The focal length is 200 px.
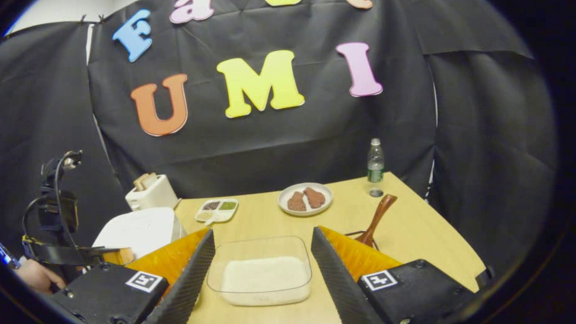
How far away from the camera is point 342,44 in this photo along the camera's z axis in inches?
29.45

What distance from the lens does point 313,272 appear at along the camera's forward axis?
0.393 meters

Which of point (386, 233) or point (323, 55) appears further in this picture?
point (323, 55)

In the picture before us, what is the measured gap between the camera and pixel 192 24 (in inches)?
25.10

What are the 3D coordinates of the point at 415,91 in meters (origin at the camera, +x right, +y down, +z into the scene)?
(0.673, -0.397, 0.805)

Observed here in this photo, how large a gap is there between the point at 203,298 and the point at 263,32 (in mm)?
1110

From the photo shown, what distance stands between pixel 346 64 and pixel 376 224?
30.31 inches

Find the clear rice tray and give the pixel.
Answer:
(259, 276)

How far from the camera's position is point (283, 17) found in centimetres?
69.7

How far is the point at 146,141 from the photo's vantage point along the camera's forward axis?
30.18 inches

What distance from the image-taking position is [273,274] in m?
0.396

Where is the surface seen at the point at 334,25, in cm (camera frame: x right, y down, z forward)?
(25.7, -73.2, 71.9)

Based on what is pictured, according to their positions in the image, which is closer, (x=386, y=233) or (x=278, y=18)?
(x=386, y=233)

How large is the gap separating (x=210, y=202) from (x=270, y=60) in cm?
75.1

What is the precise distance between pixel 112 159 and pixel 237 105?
731mm

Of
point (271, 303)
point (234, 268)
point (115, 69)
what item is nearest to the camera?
point (271, 303)

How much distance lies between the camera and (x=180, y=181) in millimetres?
855

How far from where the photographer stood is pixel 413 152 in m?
0.907
